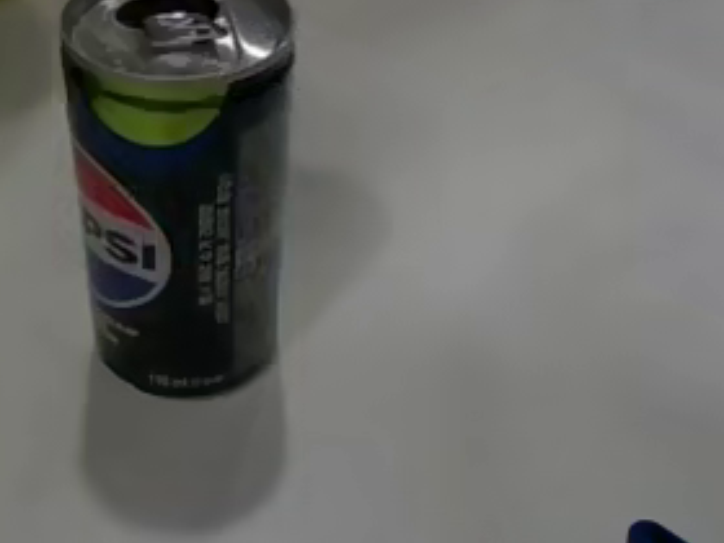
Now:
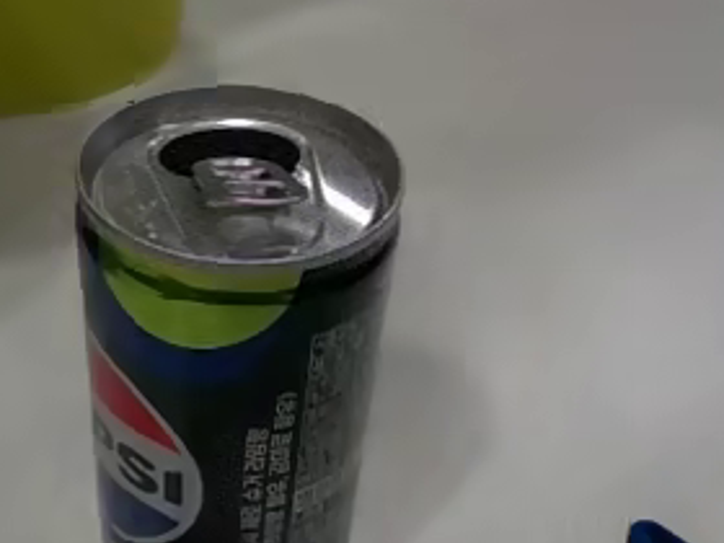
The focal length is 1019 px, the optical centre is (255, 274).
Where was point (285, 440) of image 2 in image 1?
[226, 212]
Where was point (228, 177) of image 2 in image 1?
[169, 25]
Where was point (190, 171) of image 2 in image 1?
[140, 24]
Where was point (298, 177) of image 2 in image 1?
[218, 21]
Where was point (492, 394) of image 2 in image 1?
[384, 199]
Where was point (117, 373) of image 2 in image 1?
[102, 172]
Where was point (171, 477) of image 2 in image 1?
[147, 248]
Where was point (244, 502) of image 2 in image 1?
[200, 262]
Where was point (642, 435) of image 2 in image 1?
[500, 220]
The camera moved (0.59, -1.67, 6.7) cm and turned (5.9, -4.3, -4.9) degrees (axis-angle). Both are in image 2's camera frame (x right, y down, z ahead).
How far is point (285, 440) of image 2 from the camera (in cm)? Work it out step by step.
Same point in image 1: (226, 212)
Lens distortion: small
With the camera's turn undone = (226, 212) rotated by (-5.9, 4.3, 4.9) degrees = (303, 318)
Shift in y = 318 - 440 = -122 px
Pixels from centre = 318 - 274 = 44 px
Depth = (focal length * move down - pixels from centre * move ahead) / shift = (1019 * (-1.67) - 44 * 6.7) / (-122) = (-1701.73 - 294.8) / (-122) = -1996.53 / (-122) = 16.4 cm
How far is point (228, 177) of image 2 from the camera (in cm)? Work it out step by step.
Same point in image 1: (169, 25)
Lens distortion: small
With the camera's turn undone = (169, 25) rotated by (-5.9, 4.3, 4.9) degrees = (263, 131)
Shift in y = 131 - 177 = -46 px
Pixels from centre = 131 - 274 = -143 px
Depth = (focal length * move down - pixels from centre * move ahead) / shift = (1019 * (-1.67) - (-143) * 6.7) / (-46) = (-1701.73 - (-958.1)) / (-46) = -743.63 / (-46) = 16.2 cm
